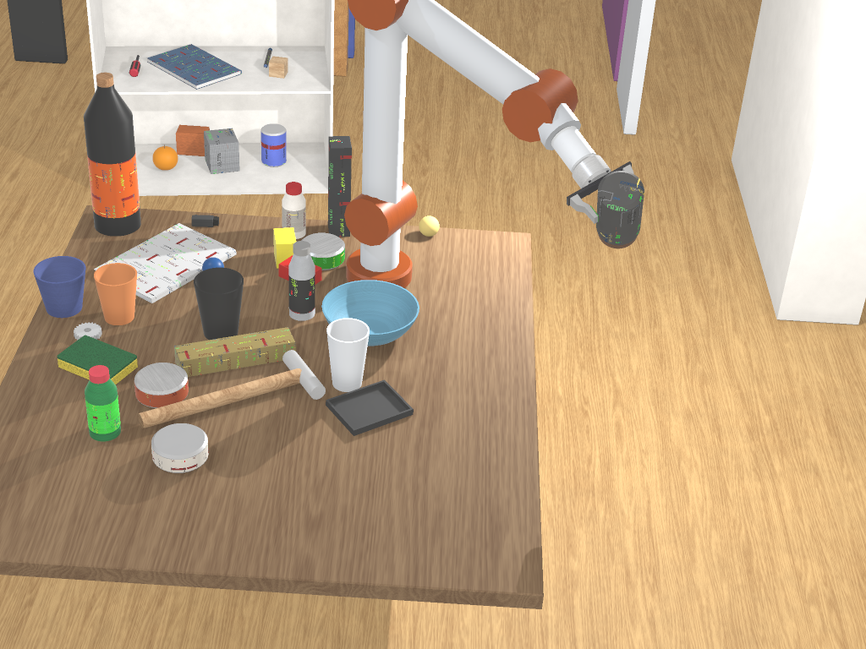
1. I'd like to know the distance between the box seen at (339,183) and the cup seen at (219,301). Roughly is fine.
Approx. 0.4 m.
2. Depth estimate for the box seen at (339,183), please. Roughly is fine.
Approx. 2.7 m.
3. Say the depth of the can seen at (161,384). Roughly is fine.
Approx. 2.3 m.
4. Is the separation between the cup seen at (219,301) and the camera under 5.6 m?
Yes.
5. Can you tell how much farther the camera is from the point at (857,483) than from the point at (639,216)? Roughly is fine.
Approx. 0.9 m.
6. The point at (163,459) — depth? Roughly is fine.
Approx. 2.1 m.
